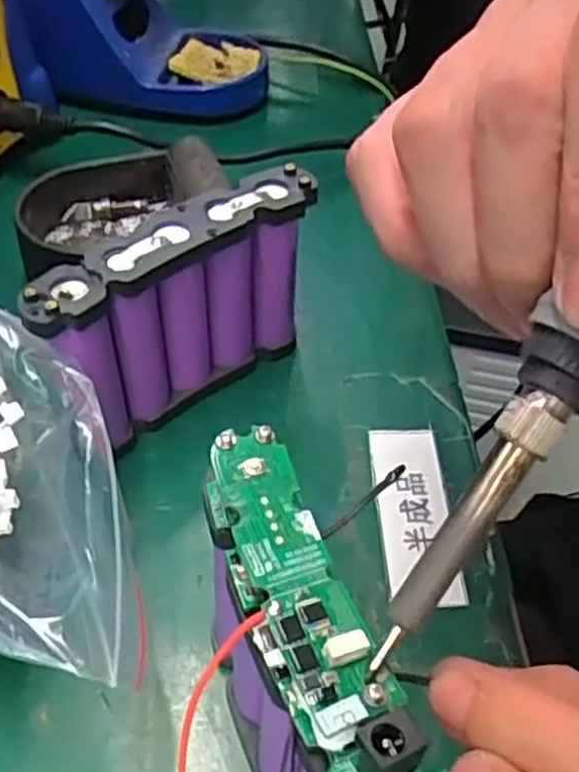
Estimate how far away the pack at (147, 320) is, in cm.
30.3
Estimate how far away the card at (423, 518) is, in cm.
29.9
